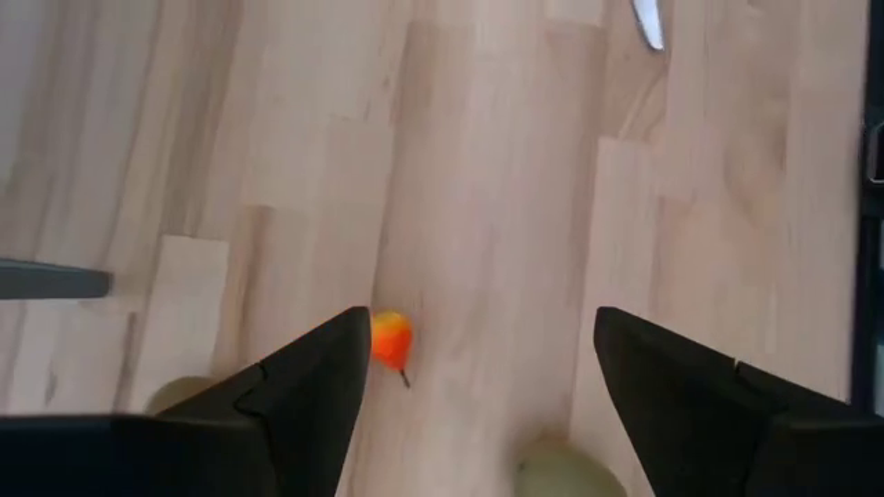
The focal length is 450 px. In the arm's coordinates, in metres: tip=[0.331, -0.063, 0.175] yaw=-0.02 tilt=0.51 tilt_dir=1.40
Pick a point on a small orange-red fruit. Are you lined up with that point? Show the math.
Small orange-red fruit: pixel (390, 336)
Going straight down, the gripper lands at: (439, 326)
Gap right in the picture ~ -0.031 m
Gap up in the picture ~ -0.005 m
Picture right, in the arm's axes = (cos(yaw), sin(yaw)) = (cos(-0.02), sin(-0.02)) = (1.000, -0.020)
Picture up, in the arm's axes = (-sin(yaw), cos(yaw)) = (0.020, 1.000)
Move = gap right * picture right + gap up * picture up = -0.031 * (1.000, -0.020) + (-0.005) * (0.020, 1.000) = (-0.031, -0.004) m
Target = tip + move = (0.331, -0.063) + (-0.031, -0.004) = (0.300, -0.067) m
Distance to move = sqrt((-0.031)**2 + (-0.004)**2) = 0.031 m
Lined up (within 0.02 m)? 0.031 >= 0.02, so no
